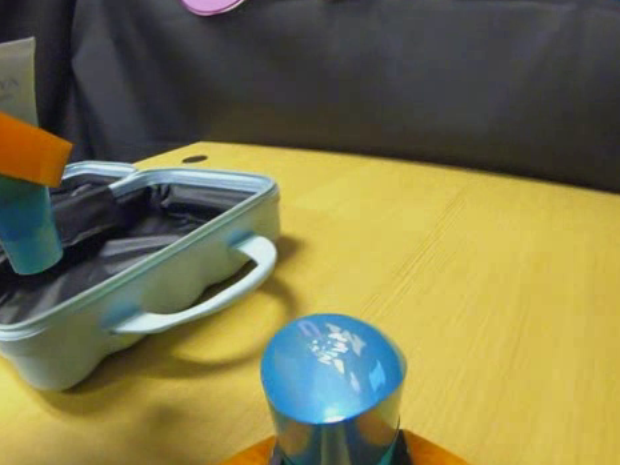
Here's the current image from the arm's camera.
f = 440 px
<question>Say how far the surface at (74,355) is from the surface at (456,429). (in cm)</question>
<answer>26.8 centimeters</answer>
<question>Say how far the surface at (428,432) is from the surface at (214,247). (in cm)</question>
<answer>24.3 centimeters</answer>
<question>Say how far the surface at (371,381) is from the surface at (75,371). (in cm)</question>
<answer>27.1 centimeters</answer>
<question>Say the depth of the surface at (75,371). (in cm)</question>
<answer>26.7 centimeters</answer>
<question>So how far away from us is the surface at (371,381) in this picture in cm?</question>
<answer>8.9 centimeters</answer>
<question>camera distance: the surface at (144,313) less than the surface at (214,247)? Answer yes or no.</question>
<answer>yes</answer>
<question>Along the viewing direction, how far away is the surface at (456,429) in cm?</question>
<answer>23.1 centimeters</answer>
